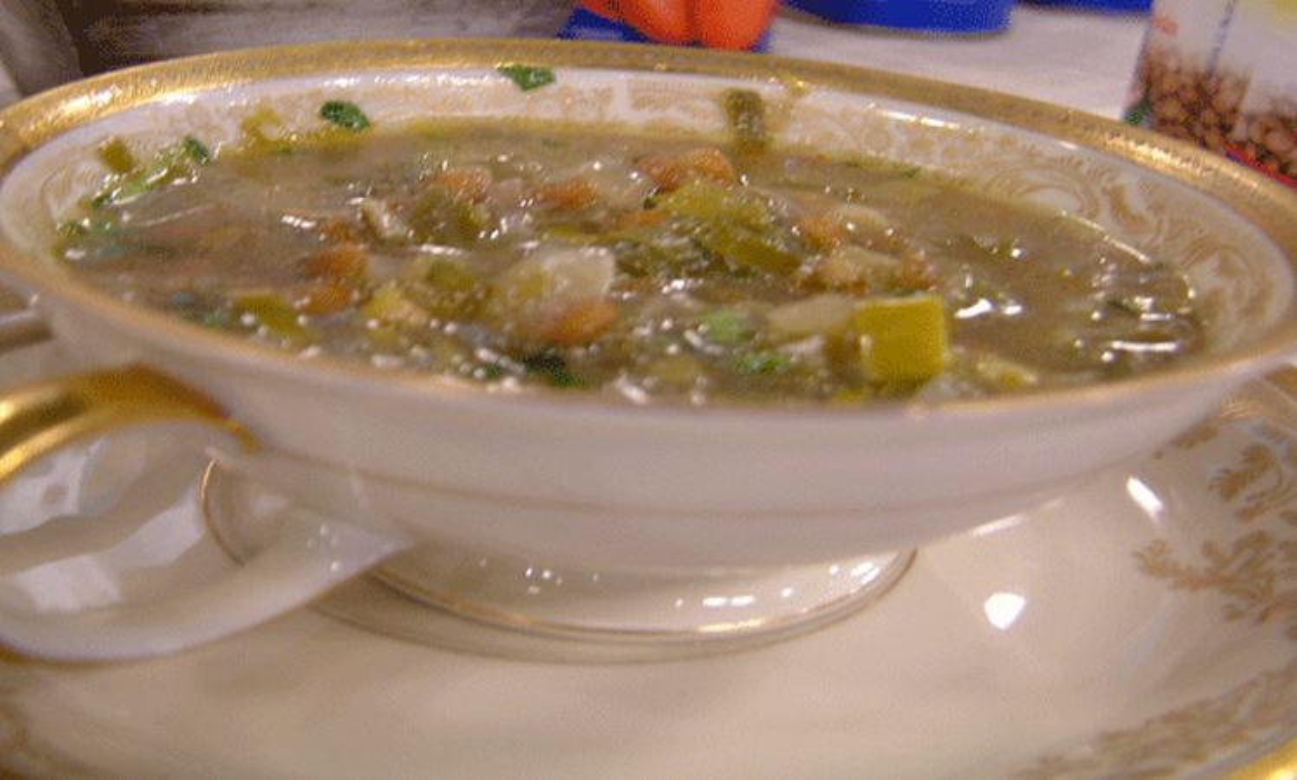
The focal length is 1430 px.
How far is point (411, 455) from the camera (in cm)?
9.2
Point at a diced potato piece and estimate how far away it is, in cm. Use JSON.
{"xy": [550, 281], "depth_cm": 13.3}
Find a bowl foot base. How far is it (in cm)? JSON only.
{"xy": [573, 597], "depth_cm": 11.3}
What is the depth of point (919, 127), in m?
0.173
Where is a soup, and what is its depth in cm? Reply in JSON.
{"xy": [619, 260], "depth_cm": 14.2}
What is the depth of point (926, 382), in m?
0.119
